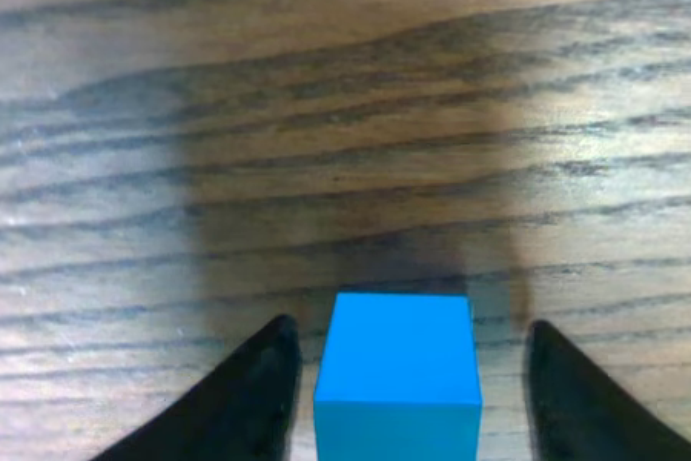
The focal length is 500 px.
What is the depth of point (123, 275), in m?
0.094
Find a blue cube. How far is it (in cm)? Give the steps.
Pixel: (400, 400)
Edge pixels: (320, 378), (478, 378)
Size in pixels = 478 − 320 = 158 px
Real size ≈ 2.5 cm
Depth = focal length × real size / size in pixels = 500 × 2.5 / 158 = 7.9 cm
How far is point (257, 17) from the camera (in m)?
0.075
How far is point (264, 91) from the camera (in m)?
0.080
